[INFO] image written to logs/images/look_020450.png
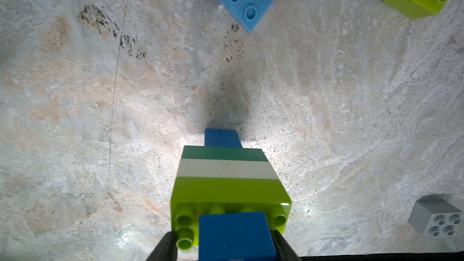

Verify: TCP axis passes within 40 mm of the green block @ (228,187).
yes
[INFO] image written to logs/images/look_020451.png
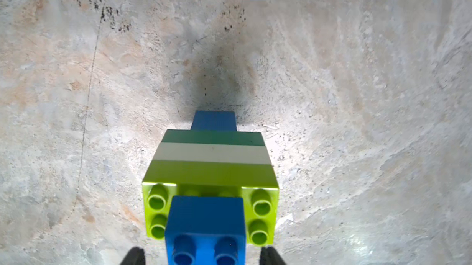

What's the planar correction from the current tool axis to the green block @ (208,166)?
4 mm to the right; 7 mm up
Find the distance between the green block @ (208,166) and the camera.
132 mm
